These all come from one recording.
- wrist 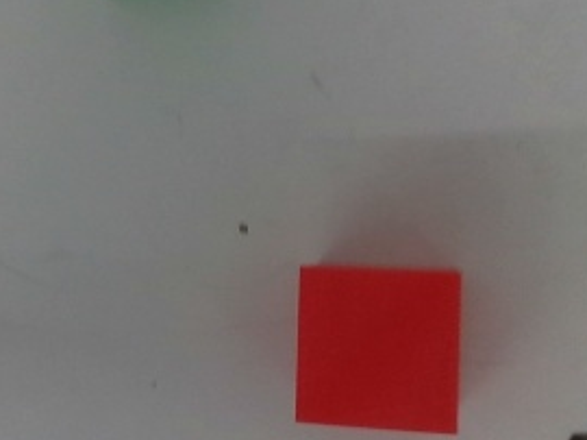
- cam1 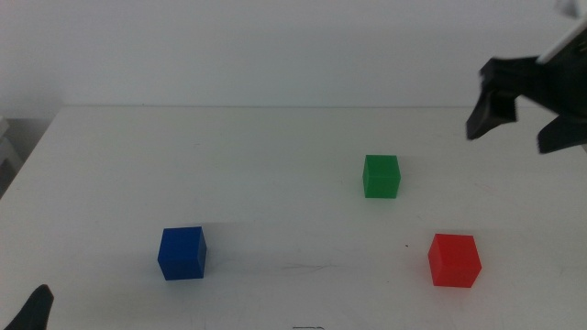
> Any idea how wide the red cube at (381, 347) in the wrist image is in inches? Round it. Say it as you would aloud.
Two inches.
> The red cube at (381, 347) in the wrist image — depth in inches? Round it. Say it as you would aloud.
Twelve inches.
